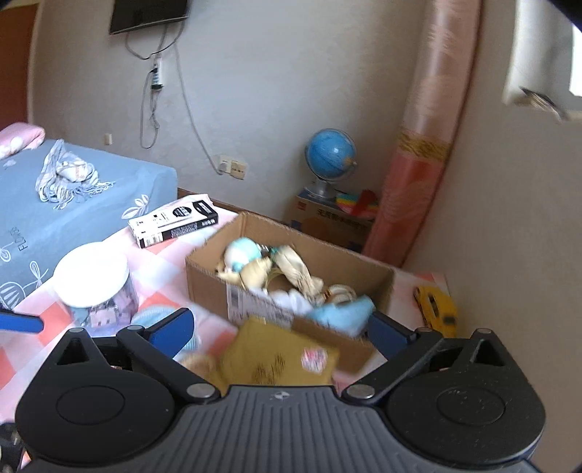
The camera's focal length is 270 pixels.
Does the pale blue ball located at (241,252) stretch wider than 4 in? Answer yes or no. no
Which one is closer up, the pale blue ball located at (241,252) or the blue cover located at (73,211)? Checking the pale blue ball located at (241,252) against the blue cover located at (73,211), the one with less depth is the pale blue ball.
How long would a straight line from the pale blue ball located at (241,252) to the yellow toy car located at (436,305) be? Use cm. The distance from the pale blue ball located at (241,252) to the yellow toy car located at (436,305) is 28.5 cm.
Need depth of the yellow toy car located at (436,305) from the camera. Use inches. The yellow toy car located at (436,305) lies at roughly 13.4 in from the camera.
